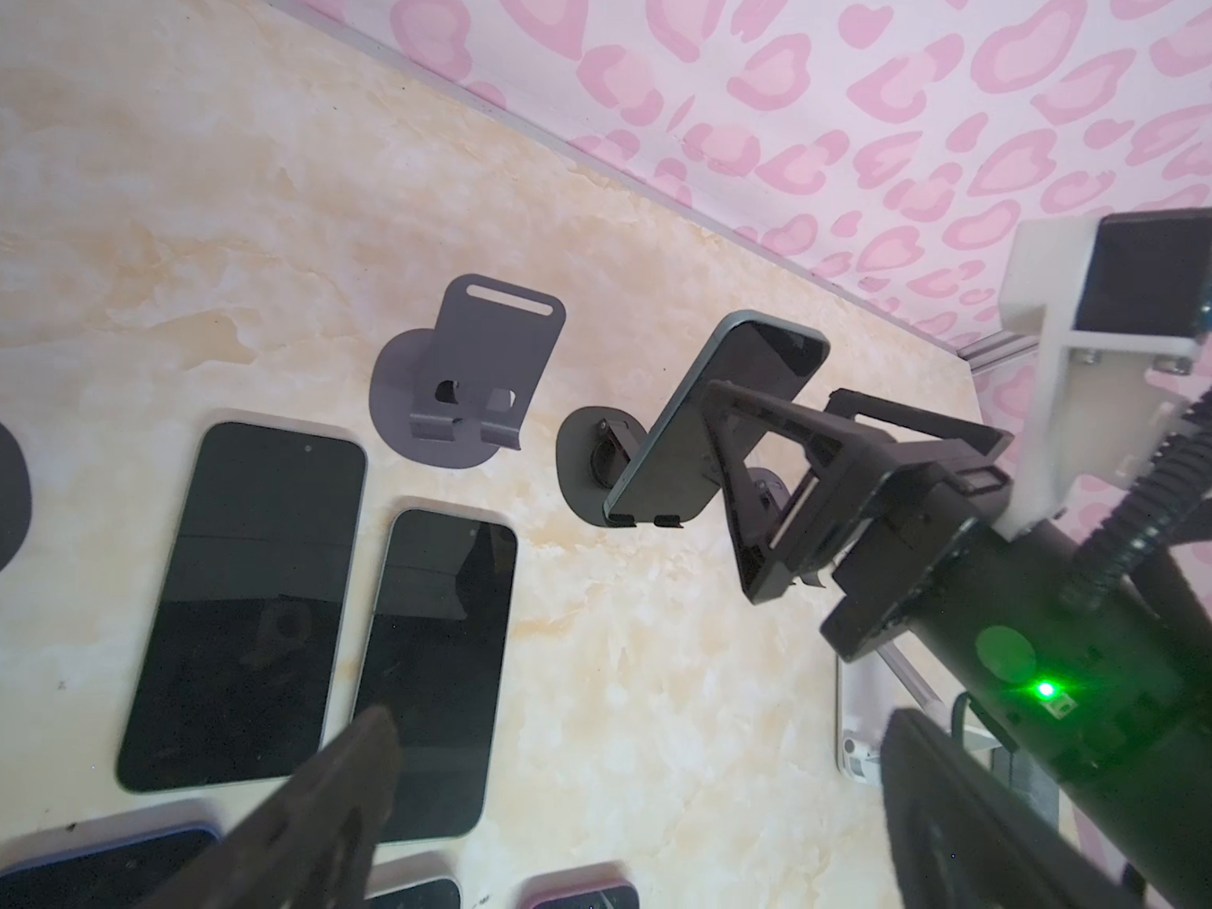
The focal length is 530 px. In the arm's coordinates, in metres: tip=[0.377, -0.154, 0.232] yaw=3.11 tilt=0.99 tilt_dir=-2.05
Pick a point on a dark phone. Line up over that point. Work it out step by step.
Dark phone: at (434, 651)
Where the gripper would land: (389, 698)
Error right in the image ≈ 0.018 m
Error up in the image ≈ 0.020 m
Image right, in the arm's axes = (cos(yaw), sin(yaw)) = (cos(3.11), sin(3.11)) = (-1.000, 0.032)
Image up, in the arm's axes = (-sin(yaw), cos(yaw)) = (-0.032, -1.000)
Move = error right * image right + error up * image up = 0.018 * (-1.000, 0.032) + 0.020 * (-0.032, -1.000) = (-0.019, -0.019) m
New position = tip + move = (0.377, -0.154) + (-0.019, -0.019) = (0.358, -0.173) m
Distance to move = sqrt((-0.019)^2 + (-0.019)^2) = 0.027 m
Lined up before moving (within 0.02 m)? 0.027 >= 0.02, so no
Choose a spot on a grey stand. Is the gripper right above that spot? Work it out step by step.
Grey stand: at (455, 381)
Where the gripper would land: (389, 698)
Error right in the image ≈ -0.002 m
Error up in the image ≈ 0.138 m
Image right, in the arm's axes = (cos(yaw), sin(yaw)) = (cos(3.11), sin(3.11)) = (-1.000, 0.032)
Image up, in the arm's axes = (-sin(yaw), cos(yaw)) = (-0.032, -1.000)
Move = error right * image right + error up * image up = -0.002 * (-1.000, 0.032) + 0.138 * (-0.032, -1.000) = (-0.002, -0.138) m
New position = tip + move = (0.377, -0.154) + (-0.002, -0.138) = (0.375, -0.292) m
Distance to move = sqrt((-0.002)^2 + (-0.138)^2) = 0.138 m
Lined up (within 0.02 m)? 0.138 >= 0.02, so no
